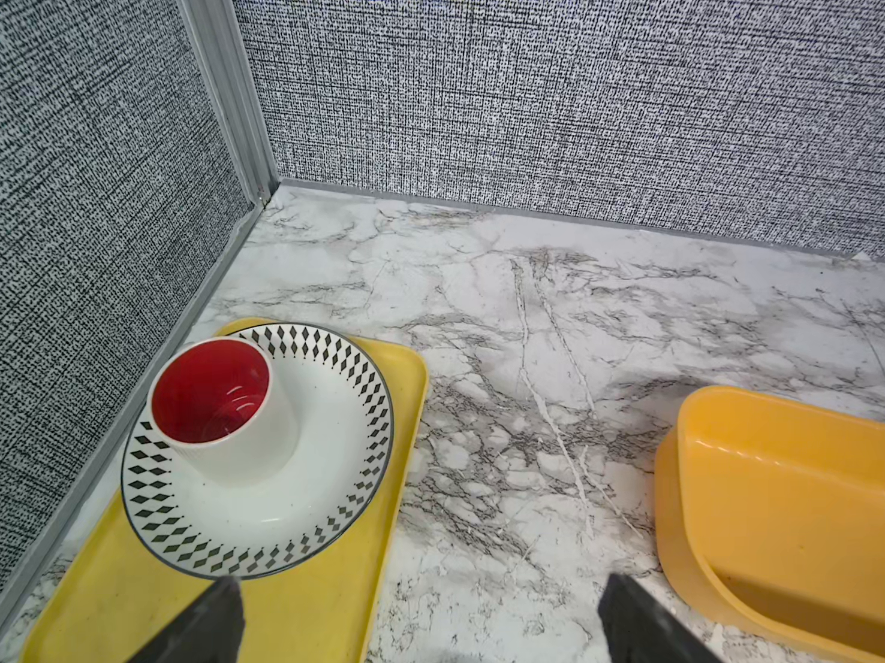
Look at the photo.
- How far is it from the fingertips to the tray at (302, 623)?
A) 42.7 cm
B) 22.4 cm
C) 11.8 cm
- B)
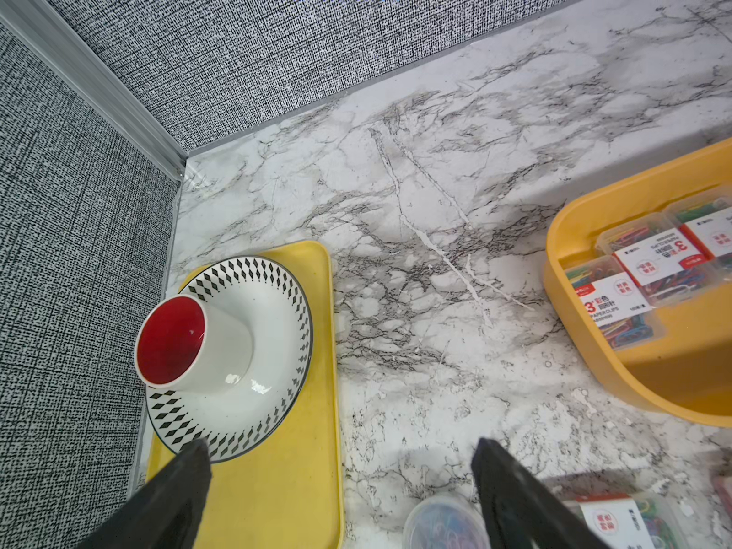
- How far is it from the fingertips to the flat yellow tray at (291, 476)?
A) 2.5 cm
B) 23.1 cm
C) 11.0 cm
D) 5.3 cm
- B)
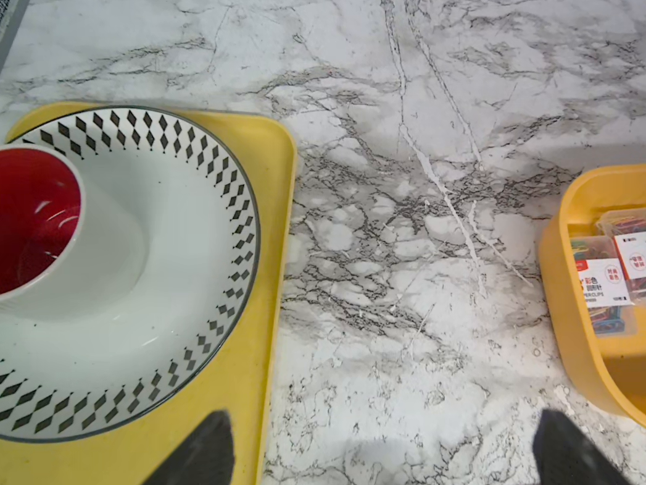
- How far is it from the fingertips to the diamond-rimmed plate at (157, 330)?
A) 10.8 cm
B) 23.3 cm
C) 5.0 cm
- B)
